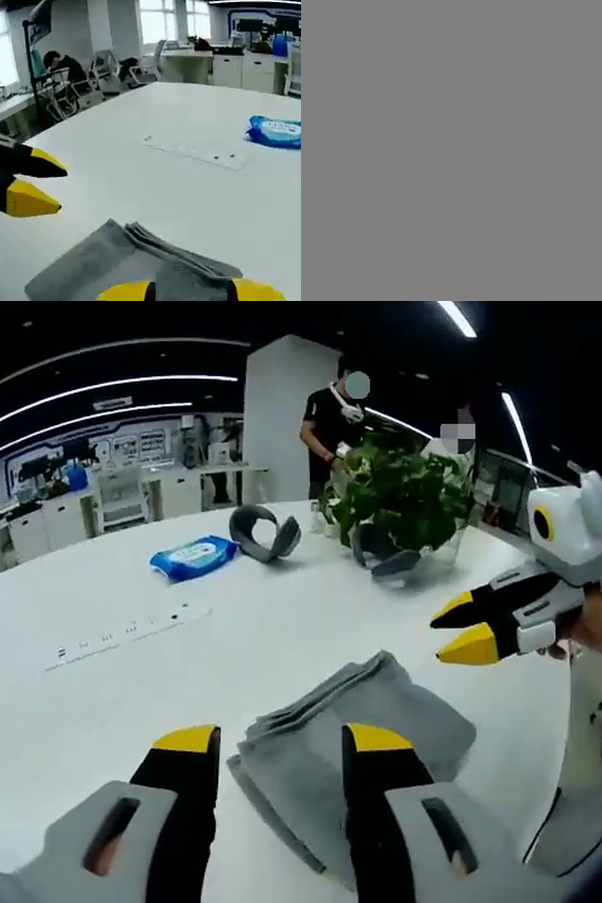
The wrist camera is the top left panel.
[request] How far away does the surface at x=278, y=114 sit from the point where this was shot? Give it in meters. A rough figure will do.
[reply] 0.63
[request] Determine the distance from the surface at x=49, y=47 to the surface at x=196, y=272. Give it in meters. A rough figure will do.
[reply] 5.22
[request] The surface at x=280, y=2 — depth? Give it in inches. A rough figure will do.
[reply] 171
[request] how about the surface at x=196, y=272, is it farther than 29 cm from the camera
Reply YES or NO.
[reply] NO
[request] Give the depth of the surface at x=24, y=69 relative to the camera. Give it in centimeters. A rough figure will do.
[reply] 406
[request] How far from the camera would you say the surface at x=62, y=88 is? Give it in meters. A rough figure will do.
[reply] 2.34
